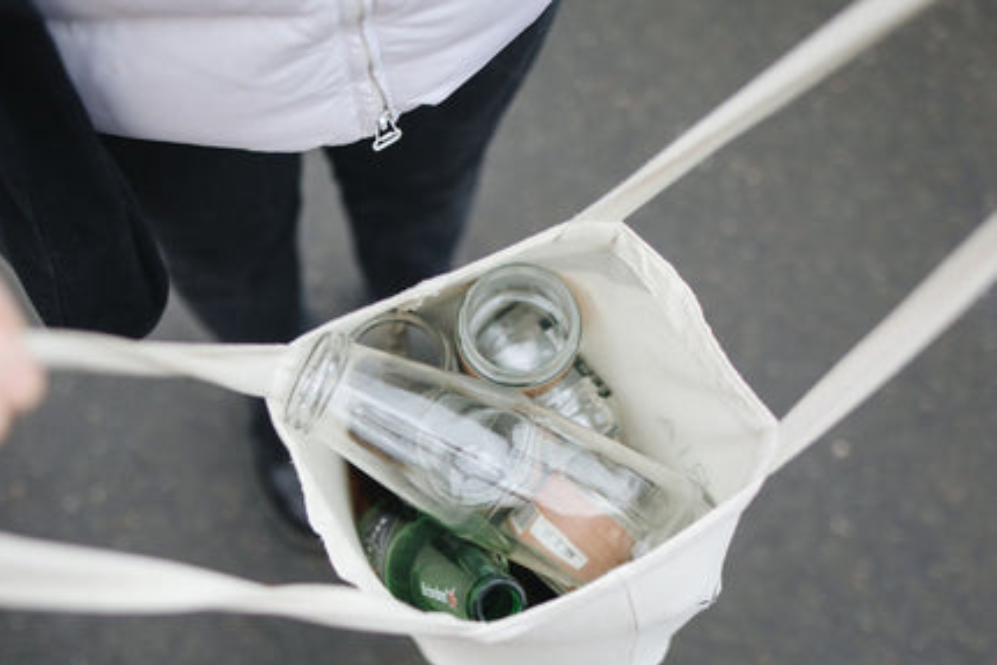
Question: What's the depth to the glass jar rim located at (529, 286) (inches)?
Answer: 31.8 inches

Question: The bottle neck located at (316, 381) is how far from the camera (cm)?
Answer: 72.9 centimetres

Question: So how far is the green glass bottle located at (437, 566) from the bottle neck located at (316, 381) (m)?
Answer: 0.159 metres

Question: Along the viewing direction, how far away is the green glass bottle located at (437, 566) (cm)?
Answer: 82.1 centimetres

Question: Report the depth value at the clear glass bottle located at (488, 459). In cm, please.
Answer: 75.9 centimetres

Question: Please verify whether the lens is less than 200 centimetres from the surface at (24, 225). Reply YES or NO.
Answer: YES

